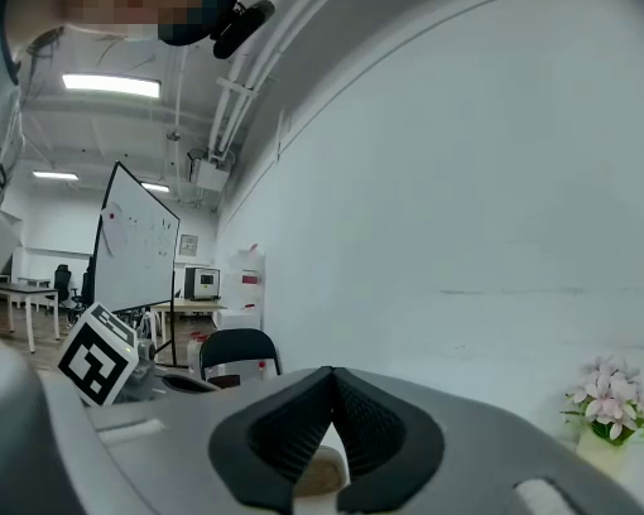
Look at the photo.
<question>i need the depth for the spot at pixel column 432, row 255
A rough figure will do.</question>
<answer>45 centimeters</answer>
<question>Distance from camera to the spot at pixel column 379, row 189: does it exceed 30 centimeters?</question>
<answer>yes</answer>
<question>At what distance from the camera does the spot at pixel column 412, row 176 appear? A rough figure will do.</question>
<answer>53 centimeters</answer>
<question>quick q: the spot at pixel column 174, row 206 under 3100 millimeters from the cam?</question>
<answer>no</answer>
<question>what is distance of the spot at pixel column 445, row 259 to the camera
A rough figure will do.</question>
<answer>42 centimeters</answer>
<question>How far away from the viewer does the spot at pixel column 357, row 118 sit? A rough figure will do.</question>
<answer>76 centimeters</answer>
